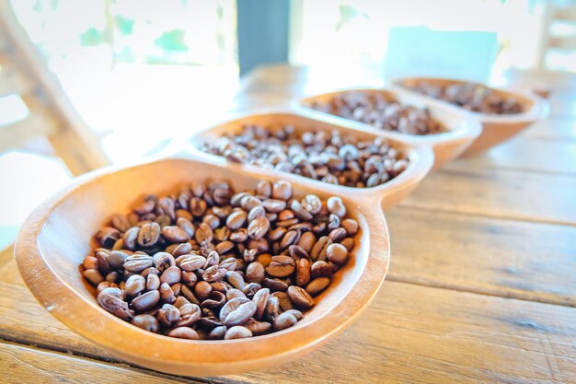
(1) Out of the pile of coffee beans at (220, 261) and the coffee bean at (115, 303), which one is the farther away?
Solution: The pile of coffee beans
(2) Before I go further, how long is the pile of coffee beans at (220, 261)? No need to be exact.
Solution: Approx. 4 inches
